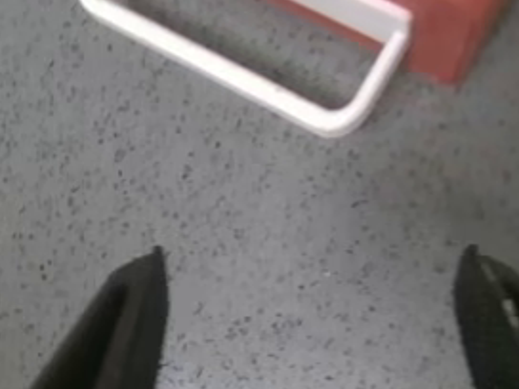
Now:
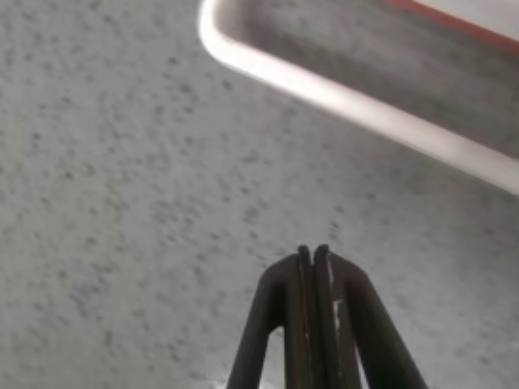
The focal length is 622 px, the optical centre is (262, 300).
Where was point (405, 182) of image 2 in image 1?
[247, 134]
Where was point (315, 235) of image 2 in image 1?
[171, 175]
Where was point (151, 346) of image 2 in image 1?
[24, 265]
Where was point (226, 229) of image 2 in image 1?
[97, 167]
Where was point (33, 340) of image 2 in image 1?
out of view
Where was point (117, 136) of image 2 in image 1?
[14, 83]
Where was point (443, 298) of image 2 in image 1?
[271, 232]
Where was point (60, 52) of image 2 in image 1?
out of view
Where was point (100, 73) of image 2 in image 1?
[5, 30]
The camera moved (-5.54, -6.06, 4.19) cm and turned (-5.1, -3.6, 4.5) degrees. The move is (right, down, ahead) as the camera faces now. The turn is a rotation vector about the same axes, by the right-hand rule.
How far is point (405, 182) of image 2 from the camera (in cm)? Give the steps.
Match in image 1: (247, 134)
Lens distortion: small
With the camera's turn undone = (247, 134) rotated by (5.1, 3.6, -4.5) degrees = (271, 73)
Disparity in x = 271 − 405 = -134 px
Pixels from centre = 271 − 262 = 9 px
Depth = (focal length × move right − pixels from centre × move ahead) ÷ disparity = (622 × (-5.54) − 9 × 4.19) ÷ (-134) = (-3445.88 − 37.71) ÷ (-134) = -3483.59 ÷ (-134) = 26.0 cm
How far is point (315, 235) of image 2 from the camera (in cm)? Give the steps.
Match in image 1: (171, 175)
Lens distortion: small
With the camera's turn undone = (171, 175) rotated by (5.1, 3.6, -4.5) degrees = (197, 124)
Disparity in x = 197 − 315 = -118 px
Pixels from centre = 197 − 262 = -65 px
Depth = (focal length × move right − pixels from centre × move ahead) ÷ disparity = (622 × (-5.54) − (-65) × 4.19) ÷ (-118) = (-3445.88 − (-272.35)) ÷ (-118) = -3173.53 ÷ (-118) = 26.9 cm
